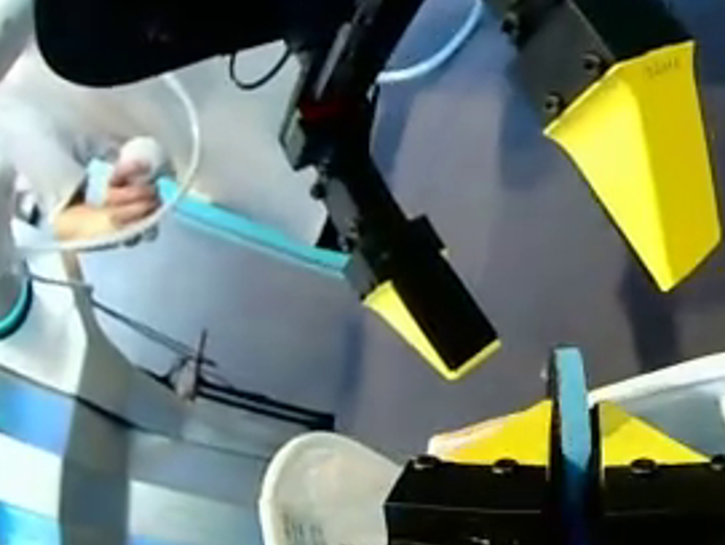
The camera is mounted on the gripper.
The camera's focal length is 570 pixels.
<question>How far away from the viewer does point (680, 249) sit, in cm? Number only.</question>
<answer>8.3</answer>
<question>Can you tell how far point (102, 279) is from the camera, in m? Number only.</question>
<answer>2.005</answer>
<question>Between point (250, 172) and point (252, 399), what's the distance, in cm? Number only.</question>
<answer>66.1</answer>
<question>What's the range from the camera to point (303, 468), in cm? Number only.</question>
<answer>15.4</answer>
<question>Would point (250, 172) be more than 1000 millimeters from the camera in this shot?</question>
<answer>no</answer>
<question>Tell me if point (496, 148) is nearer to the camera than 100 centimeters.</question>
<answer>yes</answer>
